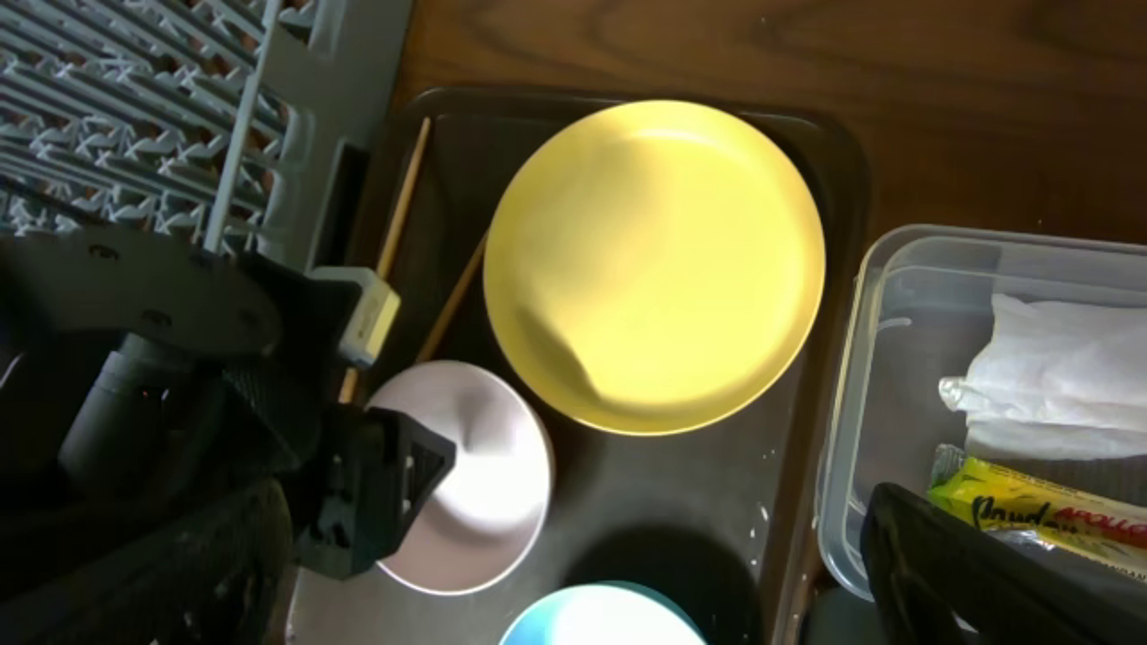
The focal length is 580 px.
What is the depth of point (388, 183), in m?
0.389
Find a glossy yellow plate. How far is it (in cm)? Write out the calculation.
Position in the image: (655, 276)
Endpoints: (484, 267), (823, 267)
Size in pixels = 823 - 484 = 339 px
True size ≈ 19.0 cm
Depth = focal length × true size / size in pixels = 580 × 19.0 / 339 = 32.5 cm
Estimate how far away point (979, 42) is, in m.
0.306
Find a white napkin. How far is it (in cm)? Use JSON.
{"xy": [1049, 395], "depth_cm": 25.3}
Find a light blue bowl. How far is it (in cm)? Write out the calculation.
Position in the image: (606, 611)
Endpoints: (522, 612), (683, 612)
Size in pixels = 683 - 522 = 161 px
True size ≈ 8.2 cm
Depth = focal length × true size / size in pixels = 580 × 8.2 / 161 = 29.5 cm
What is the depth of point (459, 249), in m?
0.371
